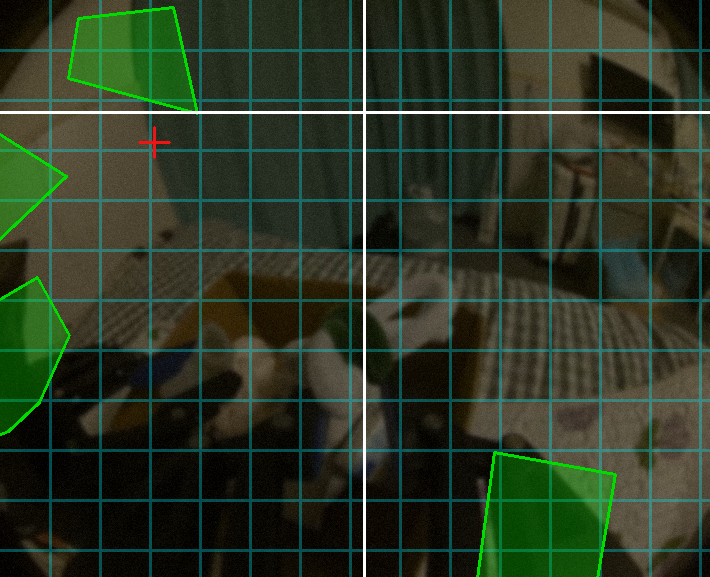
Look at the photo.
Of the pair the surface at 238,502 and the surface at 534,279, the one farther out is the surface at 534,279.
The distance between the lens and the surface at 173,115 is 554 mm.
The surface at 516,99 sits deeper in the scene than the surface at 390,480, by 990 mm.
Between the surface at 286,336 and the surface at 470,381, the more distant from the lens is the surface at 286,336.
